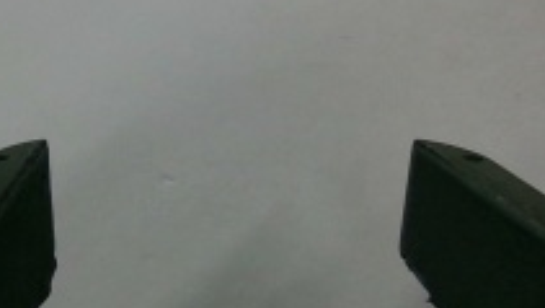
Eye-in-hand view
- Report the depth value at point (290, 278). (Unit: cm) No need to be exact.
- Roughly 14 cm from the viewpoint.
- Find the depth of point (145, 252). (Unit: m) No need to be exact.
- Close to 0.14 m.
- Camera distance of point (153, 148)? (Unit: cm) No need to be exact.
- It's about 16 cm away.
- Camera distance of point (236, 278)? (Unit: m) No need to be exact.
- 0.14 m.
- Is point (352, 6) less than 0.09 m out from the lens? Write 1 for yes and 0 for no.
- 0
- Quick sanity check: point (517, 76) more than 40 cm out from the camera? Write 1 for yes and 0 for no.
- 0
